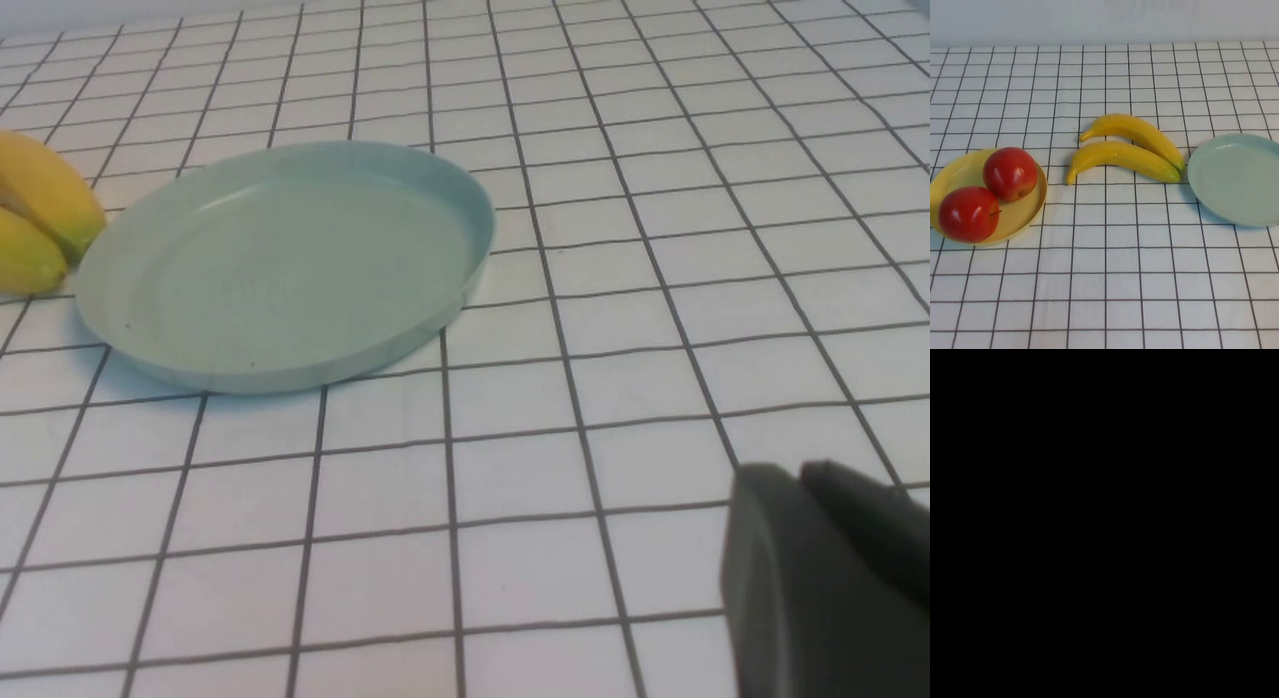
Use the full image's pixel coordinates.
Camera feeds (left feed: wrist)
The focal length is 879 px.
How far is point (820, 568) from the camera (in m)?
0.087
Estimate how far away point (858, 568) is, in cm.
8.7
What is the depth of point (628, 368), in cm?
36.5
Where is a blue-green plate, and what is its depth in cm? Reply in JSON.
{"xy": [293, 261], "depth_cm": 44.3}
